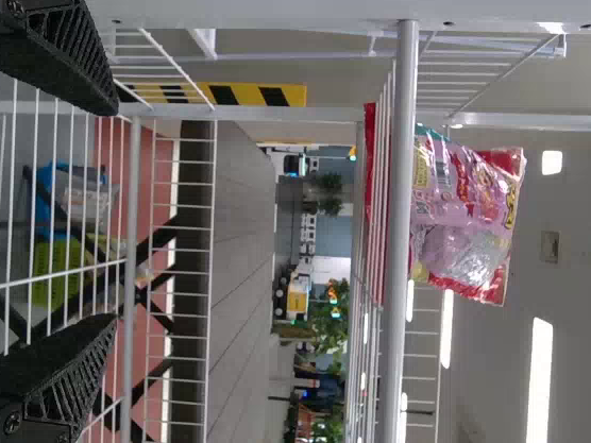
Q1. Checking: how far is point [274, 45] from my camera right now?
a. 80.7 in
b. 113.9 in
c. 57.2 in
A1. c. 57.2 in

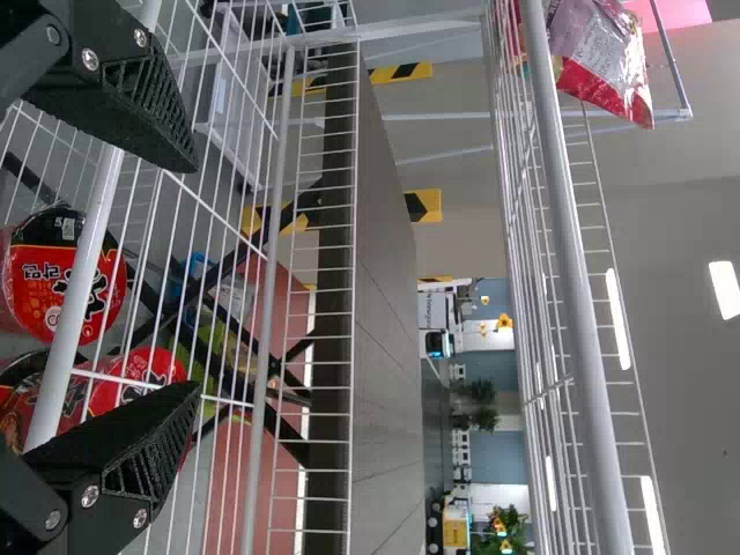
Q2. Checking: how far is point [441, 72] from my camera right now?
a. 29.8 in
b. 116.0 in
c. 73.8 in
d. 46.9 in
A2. c. 73.8 in

